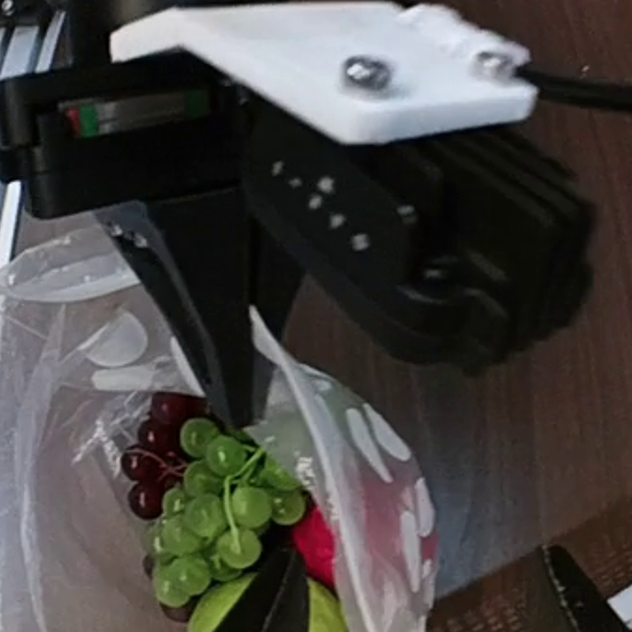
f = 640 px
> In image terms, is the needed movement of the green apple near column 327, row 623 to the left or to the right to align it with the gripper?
right
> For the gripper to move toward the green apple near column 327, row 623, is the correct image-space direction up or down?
down
